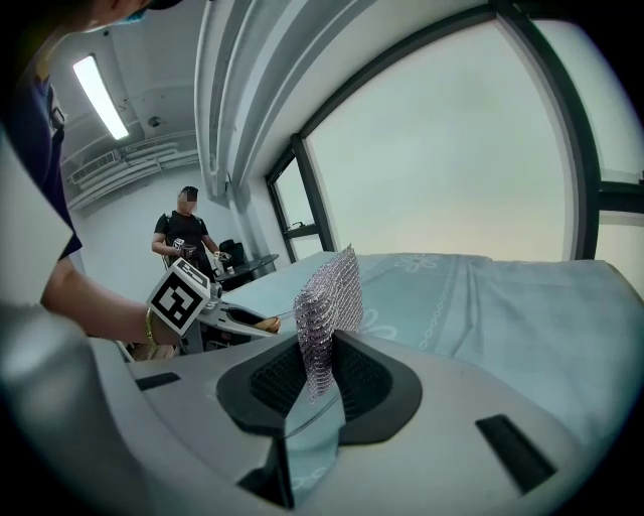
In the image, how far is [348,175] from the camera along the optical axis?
1017 millimetres

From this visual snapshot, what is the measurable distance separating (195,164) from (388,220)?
319.5 centimetres

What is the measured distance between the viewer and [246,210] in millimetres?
2324

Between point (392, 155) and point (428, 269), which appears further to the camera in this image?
point (392, 155)

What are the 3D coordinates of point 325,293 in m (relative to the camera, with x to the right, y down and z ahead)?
(0.002, 0.023, 0.095)

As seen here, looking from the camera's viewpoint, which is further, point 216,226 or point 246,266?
point 216,226

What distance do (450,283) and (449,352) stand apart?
0.671ft

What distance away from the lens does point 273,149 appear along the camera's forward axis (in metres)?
1.311

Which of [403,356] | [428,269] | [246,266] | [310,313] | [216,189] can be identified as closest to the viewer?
[403,356]

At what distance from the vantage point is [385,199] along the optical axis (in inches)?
34.35

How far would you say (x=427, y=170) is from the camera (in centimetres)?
61.6

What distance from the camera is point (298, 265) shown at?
0.892 metres

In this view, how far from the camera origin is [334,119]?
0.877m

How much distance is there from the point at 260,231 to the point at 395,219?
5.928ft

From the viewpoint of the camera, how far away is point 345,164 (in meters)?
0.993

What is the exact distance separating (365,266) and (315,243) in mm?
1113

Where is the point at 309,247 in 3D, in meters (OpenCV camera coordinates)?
(-0.156, -0.115, 1.803)

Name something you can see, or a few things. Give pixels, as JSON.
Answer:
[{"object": "mesh scrubber", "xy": [328, 303]}]
